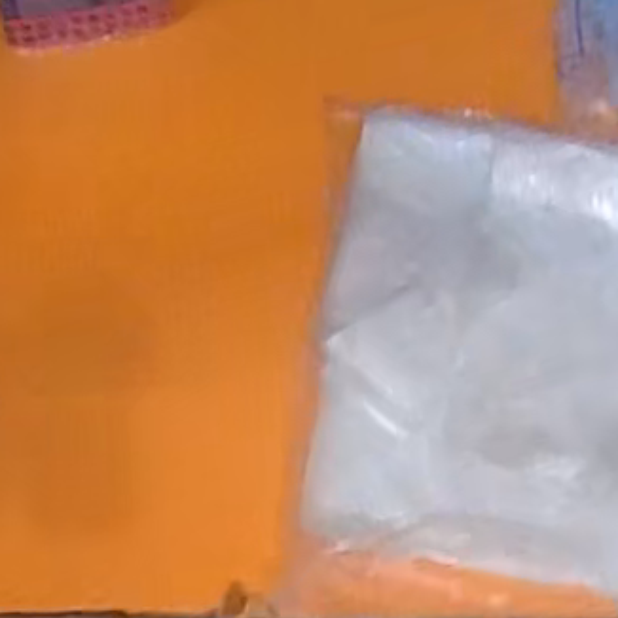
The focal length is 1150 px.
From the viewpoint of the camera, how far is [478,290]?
2.276 feet

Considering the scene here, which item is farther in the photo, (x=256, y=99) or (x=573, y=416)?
(x=256, y=99)

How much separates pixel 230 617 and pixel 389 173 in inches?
11.41

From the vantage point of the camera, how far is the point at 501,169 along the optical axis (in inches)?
28.39

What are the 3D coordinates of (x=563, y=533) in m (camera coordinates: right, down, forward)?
(0.135, 0.119, 0.622)

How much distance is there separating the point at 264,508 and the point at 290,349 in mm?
99

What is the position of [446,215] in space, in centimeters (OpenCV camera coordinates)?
(8.4, -5.7, 71.3)

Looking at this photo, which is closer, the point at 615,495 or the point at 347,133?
the point at 615,495

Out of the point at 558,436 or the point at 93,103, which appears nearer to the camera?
the point at 558,436

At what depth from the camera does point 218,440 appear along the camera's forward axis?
0.643 m

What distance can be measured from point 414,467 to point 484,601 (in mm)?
79

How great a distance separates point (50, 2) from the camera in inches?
29.03

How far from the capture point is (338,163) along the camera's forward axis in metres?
0.741

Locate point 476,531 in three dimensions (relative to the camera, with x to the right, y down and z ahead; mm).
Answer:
(88, 117, 613)

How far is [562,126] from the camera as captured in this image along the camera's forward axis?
2.429 feet

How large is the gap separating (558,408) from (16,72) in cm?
40.8

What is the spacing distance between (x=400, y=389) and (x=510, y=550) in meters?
0.107

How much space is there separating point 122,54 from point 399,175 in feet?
0.666

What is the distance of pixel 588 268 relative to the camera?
70.3 cm

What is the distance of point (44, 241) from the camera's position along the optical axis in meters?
0.735

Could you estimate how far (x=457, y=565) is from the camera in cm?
61.8
